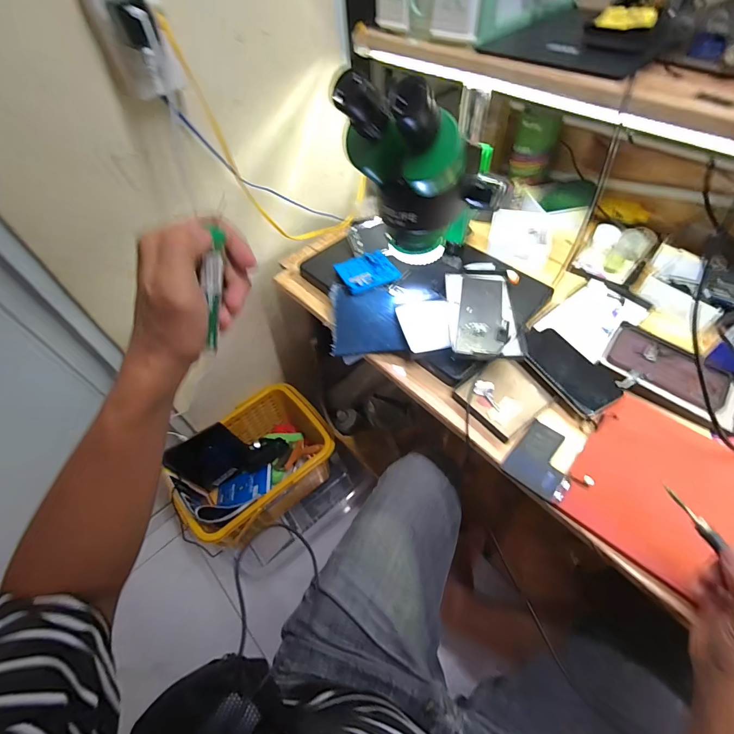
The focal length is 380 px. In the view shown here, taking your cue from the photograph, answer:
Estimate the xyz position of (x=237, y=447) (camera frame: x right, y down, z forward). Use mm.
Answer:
(-320, 199, 943)

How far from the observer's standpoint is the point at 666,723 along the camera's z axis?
0.422 meters

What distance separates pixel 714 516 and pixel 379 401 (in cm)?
69.4

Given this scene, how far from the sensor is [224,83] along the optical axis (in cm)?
54.7

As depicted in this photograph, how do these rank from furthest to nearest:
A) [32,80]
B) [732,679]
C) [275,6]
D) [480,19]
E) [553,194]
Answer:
1. [553,194]
2. [275,6]
3. [480,19]
4. [32,80]
5. [732,679]

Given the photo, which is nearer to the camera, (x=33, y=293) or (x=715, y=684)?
(x=715, y=684)

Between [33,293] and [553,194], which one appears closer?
[33,293]

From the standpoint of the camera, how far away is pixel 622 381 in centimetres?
50.0

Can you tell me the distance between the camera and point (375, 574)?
0.510 metres

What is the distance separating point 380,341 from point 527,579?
70.3cm

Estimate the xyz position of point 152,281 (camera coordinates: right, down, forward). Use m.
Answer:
(-0.131, -0.052, 0.232)

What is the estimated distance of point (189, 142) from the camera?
1.825ft

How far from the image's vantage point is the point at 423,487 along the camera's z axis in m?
0.580

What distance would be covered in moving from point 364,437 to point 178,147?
2.025 feet

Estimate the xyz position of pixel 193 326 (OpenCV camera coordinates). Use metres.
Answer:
(-0.111, -0.026, 0.242)

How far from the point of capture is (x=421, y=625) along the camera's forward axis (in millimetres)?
507

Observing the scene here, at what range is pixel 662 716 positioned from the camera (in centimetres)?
42.7

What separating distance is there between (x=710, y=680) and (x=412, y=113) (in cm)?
53.3

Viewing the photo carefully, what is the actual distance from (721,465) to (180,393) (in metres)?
0.888

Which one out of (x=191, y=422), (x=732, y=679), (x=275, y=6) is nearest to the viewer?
(x=732, y=679)

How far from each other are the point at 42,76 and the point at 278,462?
2.650 feet

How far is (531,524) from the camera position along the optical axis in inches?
35.77

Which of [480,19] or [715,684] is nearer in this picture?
[715,684]
